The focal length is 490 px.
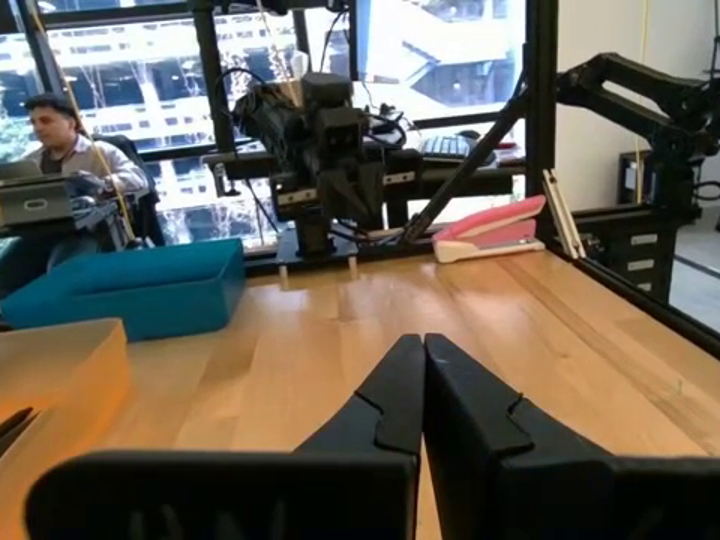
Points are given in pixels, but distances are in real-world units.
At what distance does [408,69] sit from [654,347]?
9.456 ft

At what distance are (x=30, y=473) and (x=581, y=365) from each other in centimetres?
43.3

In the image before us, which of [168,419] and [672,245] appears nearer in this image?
[168,419]

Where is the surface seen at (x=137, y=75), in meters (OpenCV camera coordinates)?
(-1.300, -1.135, 2.880)

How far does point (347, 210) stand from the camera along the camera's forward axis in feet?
1.811

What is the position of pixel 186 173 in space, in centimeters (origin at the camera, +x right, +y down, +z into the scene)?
(-106.7, -59.6, 303.6)

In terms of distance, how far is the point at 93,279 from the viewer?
2.425ft

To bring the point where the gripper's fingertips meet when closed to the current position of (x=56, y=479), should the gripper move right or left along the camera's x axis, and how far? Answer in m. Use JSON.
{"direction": "left", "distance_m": 0.037}

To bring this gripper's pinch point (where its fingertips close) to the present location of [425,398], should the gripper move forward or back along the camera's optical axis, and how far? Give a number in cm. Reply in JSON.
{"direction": "back", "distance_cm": 2.5}

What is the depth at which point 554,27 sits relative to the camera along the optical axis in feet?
2.248

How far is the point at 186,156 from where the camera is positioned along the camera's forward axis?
118.65 inches

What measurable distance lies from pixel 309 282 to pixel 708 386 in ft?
1.622

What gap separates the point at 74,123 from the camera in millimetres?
2381

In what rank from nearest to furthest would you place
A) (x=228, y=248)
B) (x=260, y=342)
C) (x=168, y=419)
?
1. (x=168, y=419)
2. (x=260, y=342)
3. (x=228, y=248)

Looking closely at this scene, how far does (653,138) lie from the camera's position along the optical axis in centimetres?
75.1

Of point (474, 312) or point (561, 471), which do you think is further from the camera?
point (474, 312)

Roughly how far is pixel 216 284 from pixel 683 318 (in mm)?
507

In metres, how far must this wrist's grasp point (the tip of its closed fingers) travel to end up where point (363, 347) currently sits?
0.408

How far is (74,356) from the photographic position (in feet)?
1.582

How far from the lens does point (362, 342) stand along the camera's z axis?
1.715ft

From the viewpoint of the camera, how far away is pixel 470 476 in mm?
66

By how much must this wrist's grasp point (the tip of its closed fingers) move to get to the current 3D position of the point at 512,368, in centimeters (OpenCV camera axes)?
(12.6, 7.0, 33.2)

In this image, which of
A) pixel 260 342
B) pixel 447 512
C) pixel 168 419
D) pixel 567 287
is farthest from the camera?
pixel 567 287

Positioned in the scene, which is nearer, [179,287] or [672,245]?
[179,287]

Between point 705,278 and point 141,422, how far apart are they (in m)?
3.174

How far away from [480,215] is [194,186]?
266.3 cm

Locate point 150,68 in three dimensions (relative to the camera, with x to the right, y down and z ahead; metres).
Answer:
(-1.221, -1.179, 2.878)
